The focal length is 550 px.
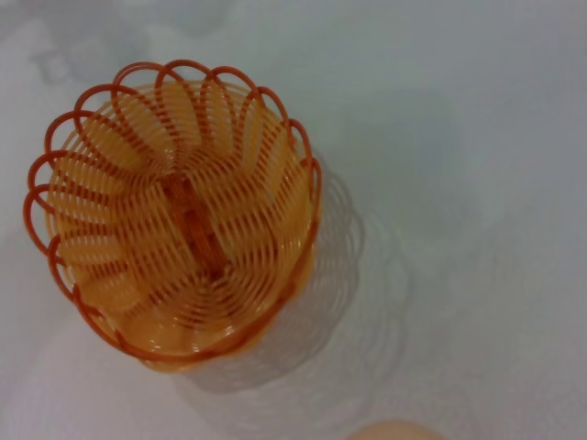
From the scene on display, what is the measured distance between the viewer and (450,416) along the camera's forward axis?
0.243 m

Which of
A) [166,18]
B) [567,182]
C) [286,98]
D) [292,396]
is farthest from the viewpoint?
[166,18]

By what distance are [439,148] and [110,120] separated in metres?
0.193

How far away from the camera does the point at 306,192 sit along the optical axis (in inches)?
10.58

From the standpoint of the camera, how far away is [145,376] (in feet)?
0.903

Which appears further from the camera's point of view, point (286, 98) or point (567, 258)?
point (286, 98)

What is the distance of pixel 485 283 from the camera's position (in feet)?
0.904

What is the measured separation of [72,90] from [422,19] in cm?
26.0

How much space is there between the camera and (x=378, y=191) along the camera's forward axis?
1.047 feet

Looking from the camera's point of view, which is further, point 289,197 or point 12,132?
point 12,132

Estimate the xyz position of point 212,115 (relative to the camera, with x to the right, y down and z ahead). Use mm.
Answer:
(-51, -61, 322)

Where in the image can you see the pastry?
(394, 431)

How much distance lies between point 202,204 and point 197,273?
1.61 inches

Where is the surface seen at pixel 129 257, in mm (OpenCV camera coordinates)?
(-87, 18, 287)

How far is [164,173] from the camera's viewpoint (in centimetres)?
31.9

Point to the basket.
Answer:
(179, 225)

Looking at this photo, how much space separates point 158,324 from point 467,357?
14.4 cm

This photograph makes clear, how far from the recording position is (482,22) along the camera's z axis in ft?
1.271

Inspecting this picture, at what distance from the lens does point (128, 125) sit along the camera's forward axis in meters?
0.327
